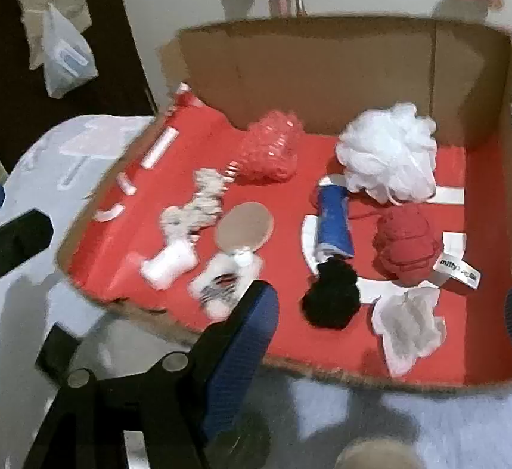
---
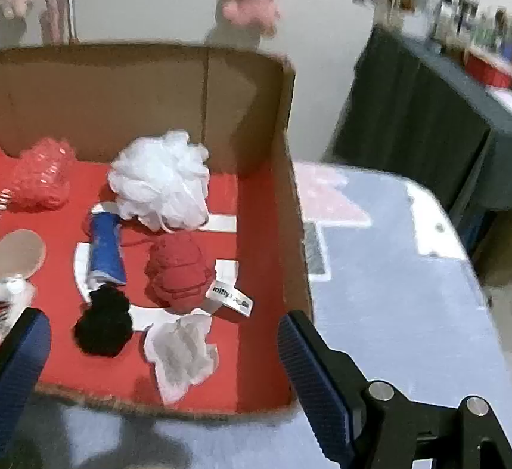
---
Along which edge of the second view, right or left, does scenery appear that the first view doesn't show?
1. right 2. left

1

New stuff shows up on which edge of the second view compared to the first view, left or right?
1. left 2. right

2

